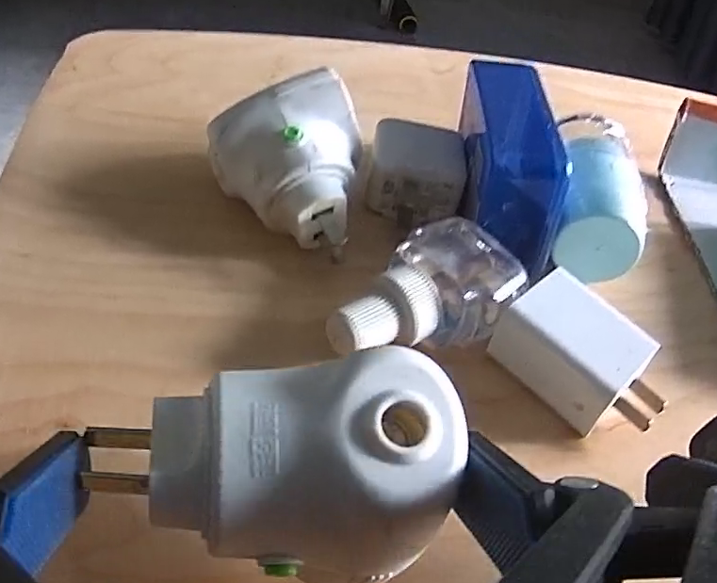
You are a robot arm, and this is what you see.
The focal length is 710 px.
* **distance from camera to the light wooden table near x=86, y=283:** 25.2 cm
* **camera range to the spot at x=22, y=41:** 111.3 cm
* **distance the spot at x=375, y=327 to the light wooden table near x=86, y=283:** 11.1 cm
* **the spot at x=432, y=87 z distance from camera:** 39.4 cm
